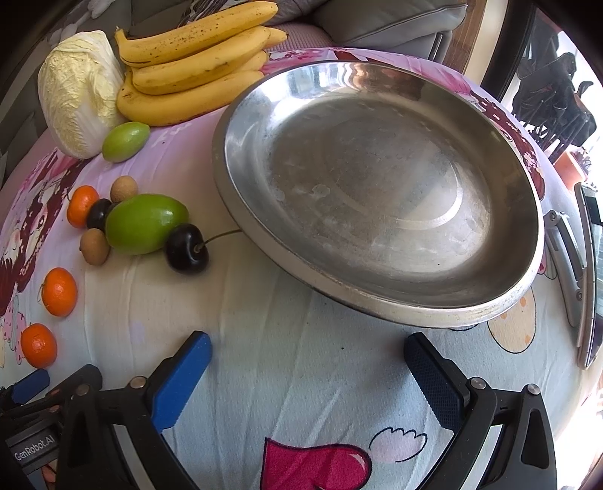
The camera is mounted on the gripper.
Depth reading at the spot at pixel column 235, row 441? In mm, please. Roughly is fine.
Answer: 83 mm
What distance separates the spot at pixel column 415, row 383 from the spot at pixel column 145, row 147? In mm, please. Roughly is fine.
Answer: 284 mm
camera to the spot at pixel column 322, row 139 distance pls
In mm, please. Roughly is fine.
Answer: 154 mm
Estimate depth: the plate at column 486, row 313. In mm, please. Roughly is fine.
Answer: 78 mm
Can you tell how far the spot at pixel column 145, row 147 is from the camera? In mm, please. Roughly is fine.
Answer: 166 mm
